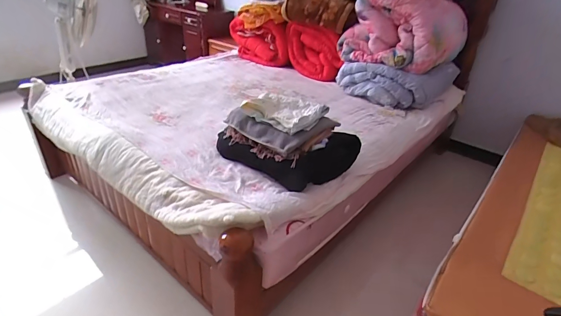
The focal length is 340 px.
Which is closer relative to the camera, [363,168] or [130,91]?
[363,168]

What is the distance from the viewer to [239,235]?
93.7 cm

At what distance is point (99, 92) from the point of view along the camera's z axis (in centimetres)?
176.7

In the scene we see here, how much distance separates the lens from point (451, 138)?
2.653m

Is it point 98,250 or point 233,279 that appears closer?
point 233,279

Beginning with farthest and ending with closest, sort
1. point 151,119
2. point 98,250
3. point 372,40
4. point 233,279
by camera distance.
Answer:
point 372,40, point 98,250, point 151,119, point 233,279

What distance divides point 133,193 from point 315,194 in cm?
64.6

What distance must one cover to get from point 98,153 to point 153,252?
0.516 m

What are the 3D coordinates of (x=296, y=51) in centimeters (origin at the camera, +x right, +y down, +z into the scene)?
(11.2, -73.5, 232.6)

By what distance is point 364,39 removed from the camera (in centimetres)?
240.0

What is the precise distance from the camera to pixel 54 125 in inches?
60.75

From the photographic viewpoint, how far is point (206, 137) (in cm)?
147.4

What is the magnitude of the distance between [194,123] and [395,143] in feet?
3.341

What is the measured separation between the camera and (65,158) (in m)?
1.880

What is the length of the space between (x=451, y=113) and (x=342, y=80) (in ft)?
2.681

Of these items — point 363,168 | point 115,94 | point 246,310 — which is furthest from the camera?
point 115,94

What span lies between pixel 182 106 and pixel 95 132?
20.19 inches

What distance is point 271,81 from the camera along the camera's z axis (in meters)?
2.267

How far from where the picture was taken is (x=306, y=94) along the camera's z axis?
2156 mm

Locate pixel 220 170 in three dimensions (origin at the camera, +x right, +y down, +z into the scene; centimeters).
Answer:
(-22.6, 4.7, 127.8)

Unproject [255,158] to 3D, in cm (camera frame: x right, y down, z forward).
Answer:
(-9.3, 0.1, 125.8)

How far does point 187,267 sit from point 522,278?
3.808 ft

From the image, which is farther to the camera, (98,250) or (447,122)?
(447,122)
